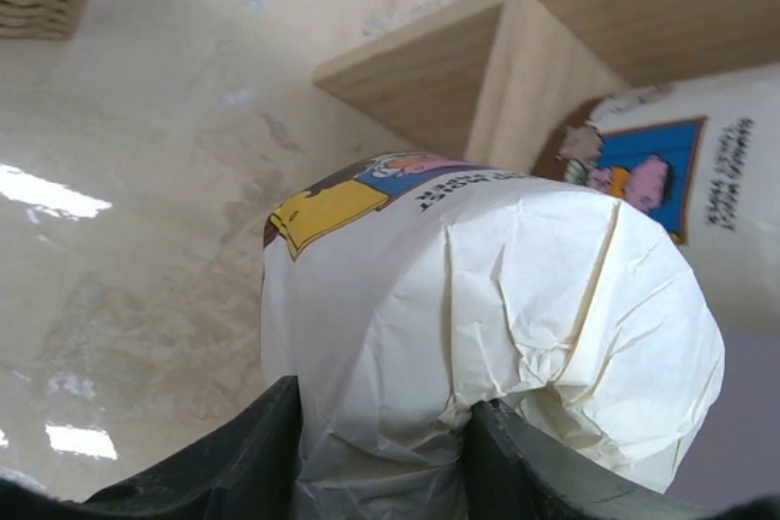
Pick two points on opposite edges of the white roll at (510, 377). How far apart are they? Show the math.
Physical size ≈ 9.7 cm
Edges: (303, 414), (721, 340)
Apparent size = √((721 - 303)² + (414 - 340)²) = 424 px
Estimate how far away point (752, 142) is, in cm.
20.0
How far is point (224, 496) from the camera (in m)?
0.07
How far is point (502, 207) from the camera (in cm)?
10.6
